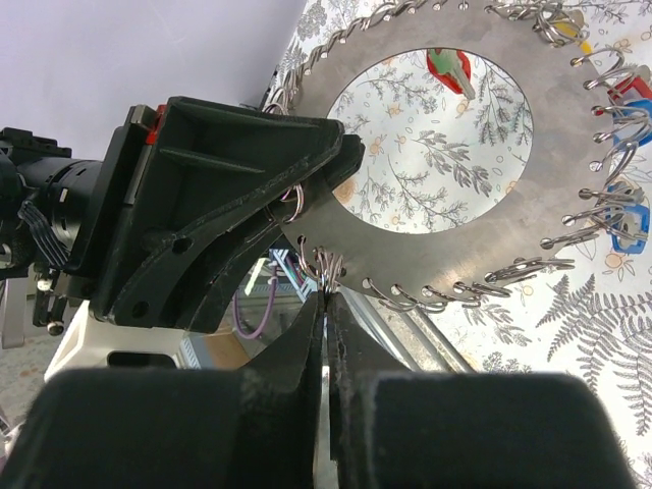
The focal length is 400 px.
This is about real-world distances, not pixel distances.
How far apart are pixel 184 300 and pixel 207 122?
0.278 feet

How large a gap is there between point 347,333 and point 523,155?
31.0 cm

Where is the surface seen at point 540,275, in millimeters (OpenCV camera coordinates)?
(175, 22, 329)

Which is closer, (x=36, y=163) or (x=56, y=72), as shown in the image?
(x=36, y=163)

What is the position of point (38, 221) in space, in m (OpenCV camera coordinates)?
(-0.144, -0.014, 0.194)

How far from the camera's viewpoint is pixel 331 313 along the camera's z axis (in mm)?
120

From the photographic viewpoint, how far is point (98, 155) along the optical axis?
648 mm

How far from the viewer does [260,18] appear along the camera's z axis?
637 mm

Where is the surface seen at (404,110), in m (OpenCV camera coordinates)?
(0.083, -0.154, 0.441)

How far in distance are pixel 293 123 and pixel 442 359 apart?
0.310 m

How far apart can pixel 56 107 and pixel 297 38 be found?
14.45 inches

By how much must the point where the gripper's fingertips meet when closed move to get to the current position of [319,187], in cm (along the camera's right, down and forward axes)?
(-0.4, -4.5, 2.4)

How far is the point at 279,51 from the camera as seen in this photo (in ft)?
2.250

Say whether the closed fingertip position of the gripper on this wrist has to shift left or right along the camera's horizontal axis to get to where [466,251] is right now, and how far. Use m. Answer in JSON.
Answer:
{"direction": "right", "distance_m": 0.051}

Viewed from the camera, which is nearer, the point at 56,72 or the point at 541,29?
the point at 541,29

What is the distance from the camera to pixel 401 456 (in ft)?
0.098

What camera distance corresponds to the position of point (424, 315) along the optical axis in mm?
413

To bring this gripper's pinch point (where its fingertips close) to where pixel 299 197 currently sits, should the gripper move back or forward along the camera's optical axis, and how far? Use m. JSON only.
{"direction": "forward", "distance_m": 0.023}

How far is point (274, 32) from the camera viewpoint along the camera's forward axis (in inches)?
26.06

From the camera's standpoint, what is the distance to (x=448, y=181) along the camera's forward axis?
397 mm

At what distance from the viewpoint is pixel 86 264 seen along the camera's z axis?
16.5 cm

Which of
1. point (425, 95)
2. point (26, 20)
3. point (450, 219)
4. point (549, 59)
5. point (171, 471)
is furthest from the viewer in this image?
point (26, 20)

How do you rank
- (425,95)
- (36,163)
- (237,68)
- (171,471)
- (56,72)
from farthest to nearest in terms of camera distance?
(237,68) > (56,72) > (425,95) > (36,163) > (171,471)

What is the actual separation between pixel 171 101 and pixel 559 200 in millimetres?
161

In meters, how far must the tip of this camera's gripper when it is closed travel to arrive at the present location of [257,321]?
0.516

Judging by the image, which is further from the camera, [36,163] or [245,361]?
[245,361]

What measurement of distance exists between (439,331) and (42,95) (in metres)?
0.615
